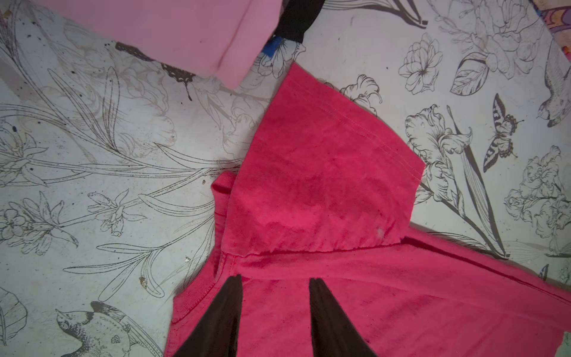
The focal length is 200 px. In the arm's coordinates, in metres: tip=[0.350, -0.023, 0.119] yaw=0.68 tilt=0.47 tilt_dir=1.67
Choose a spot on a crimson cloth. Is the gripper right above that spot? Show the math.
Crimson cloth: pixel (312, 216)
Spot straight below the gripper: (250, 224)
Offset right in the picture ≈ 0.060 m
Offset up in the picture ≈ 0.003 m
Picture right, in the arm's axes = (cos(yaw), sin(yaw)) = (cos(0.68), sin(0.68)) = (0.778, 0.629)
Picture up, in the arm's axes = (-sin(yaw), cos(yaw)) = (-0.629, 0.778)
Move = offset right × picture right + offset up × picture up = 0.060 × (0.778, 0.629) + 0.003 × (-0.629, 0.778) = (0.045, 0.040) m
Target = tip + move = (0.350, -0.023) + (0.045, 0.040) = (0.395, 0.017) m
Distance to move = √(0.045² + 0.040²) = 0.060 m
Lined up (within 0.02 m)? 0.060 ≥ 0.02, so no
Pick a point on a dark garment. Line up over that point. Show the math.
Dark garment: pixel (298, 17)
Spot straight below the gripper: (250, 224)
Offset right in the picture ≈ 0.042 m
Offset up in the picture ≈ 0.168 m
Picture right, in the arm's axes = (cos(yaw), sin(yaw)) = (cos(0.68), sin(0.68)) = (0.778, 0.629)
Picture up, in the arm's axes = (-sin(yaw), cos(yaw)) = (-0.629, 0.778)
Move = offset right × picture right + offset up × picture up = 0.042 × (0.778, 0.629) + 0.168 × (-0.629, 0.778) = (-0.073, 0.157) m
Target = tip + move = (0.350, -0.023) + (-0.073, 0.157) = (0.277, 0.134) m
Distance to move = √((-0.073)² + 0.157²) = 0.173 m
Already lined up (within 0.02 m)? 0.173 ≥ 0.02, so no
